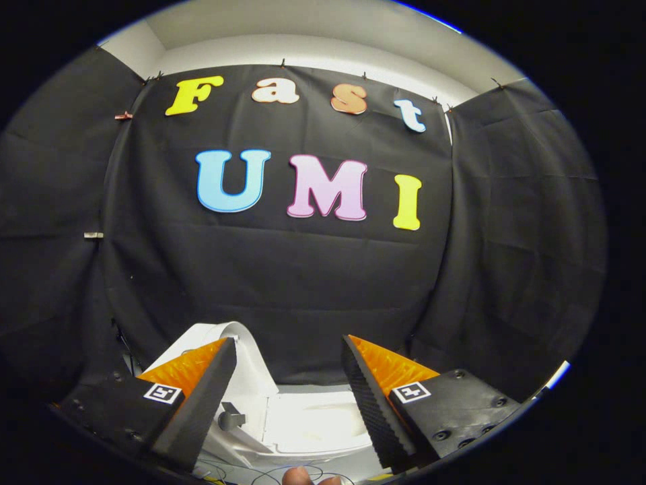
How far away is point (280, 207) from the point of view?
2.979 feet

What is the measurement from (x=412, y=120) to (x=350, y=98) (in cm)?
39.6

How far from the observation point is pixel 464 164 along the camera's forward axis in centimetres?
103.0

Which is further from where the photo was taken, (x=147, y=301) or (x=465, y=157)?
(x=465, y=157)

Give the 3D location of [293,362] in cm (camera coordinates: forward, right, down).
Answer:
(98.3, -13.5, 71.7)

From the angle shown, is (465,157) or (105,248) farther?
(465,157)

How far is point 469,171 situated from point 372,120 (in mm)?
637

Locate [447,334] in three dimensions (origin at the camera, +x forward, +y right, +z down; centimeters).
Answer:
(99.4, 72.6, 56.8)

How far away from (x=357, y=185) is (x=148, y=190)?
3.201 ft

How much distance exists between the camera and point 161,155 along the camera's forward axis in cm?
75.5

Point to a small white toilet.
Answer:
(313, 421)

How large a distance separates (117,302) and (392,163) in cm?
163.4

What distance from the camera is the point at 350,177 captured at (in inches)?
38.67

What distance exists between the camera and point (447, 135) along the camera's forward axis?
3.629 feet

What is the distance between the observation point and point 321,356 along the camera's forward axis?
39.88 inches

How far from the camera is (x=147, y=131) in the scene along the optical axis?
713 mm

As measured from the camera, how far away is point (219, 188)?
83.9 cm
